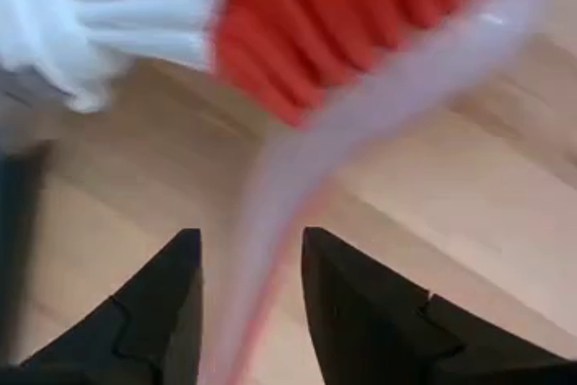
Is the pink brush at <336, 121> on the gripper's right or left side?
Right.
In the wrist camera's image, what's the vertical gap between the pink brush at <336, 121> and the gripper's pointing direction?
Up by 2.0 centimeters.
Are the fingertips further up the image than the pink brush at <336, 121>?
No.
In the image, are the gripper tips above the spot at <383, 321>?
Yes.
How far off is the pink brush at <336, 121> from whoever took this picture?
Approx. 13.5 centimeters.
